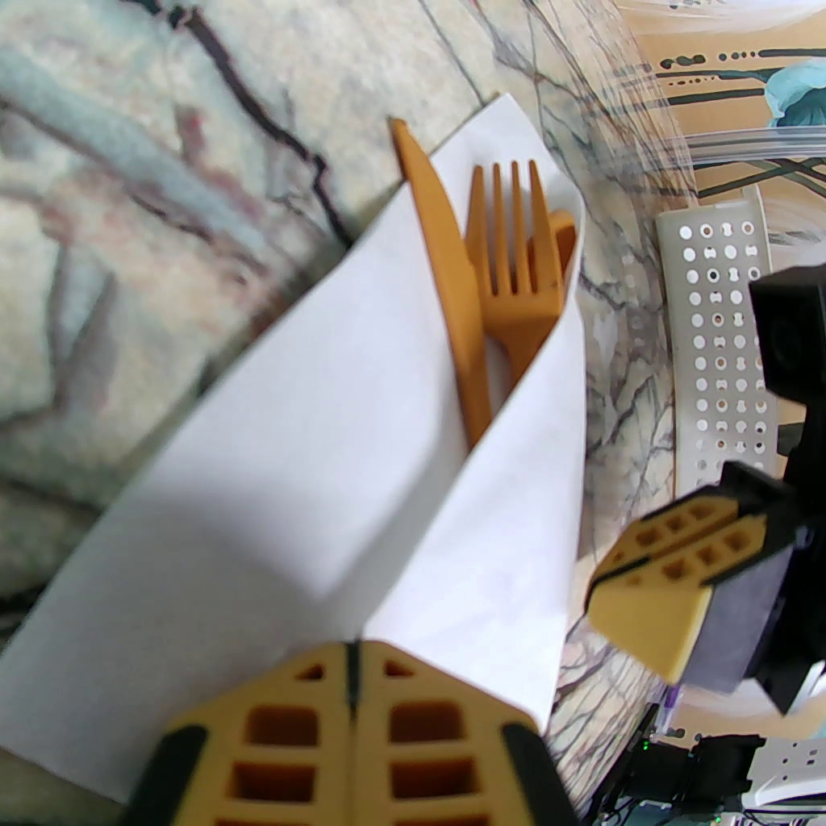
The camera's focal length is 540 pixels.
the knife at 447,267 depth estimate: 4.4 inches.
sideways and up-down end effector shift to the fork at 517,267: Right 1.8 inches and up 2.2 inches.
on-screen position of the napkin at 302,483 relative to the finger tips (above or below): Above.
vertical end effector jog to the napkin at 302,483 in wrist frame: Up 1.2 inches.
